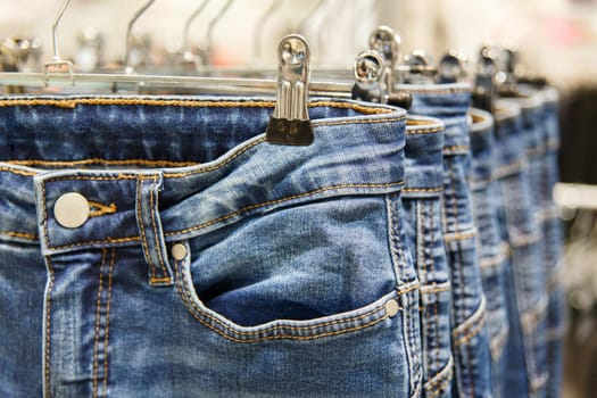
What would a ruler say the metal clip at pixel (291,94) is, lengthwise, in cm? Roughly is fine. 5
I'd like to know the width of the belt loop. (Unit: cm) Roughly is fine. 1
Can u tell how long the belt loop is
(Unit: cm) Roughly is fine. 5
